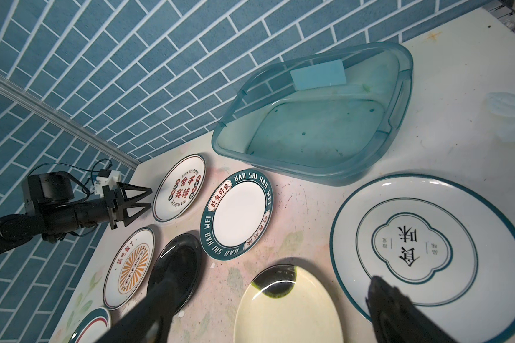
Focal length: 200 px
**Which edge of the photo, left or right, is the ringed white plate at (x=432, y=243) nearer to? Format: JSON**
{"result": "right"}

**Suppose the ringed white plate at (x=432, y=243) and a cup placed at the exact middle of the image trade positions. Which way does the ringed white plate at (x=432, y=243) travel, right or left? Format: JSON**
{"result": "left"}

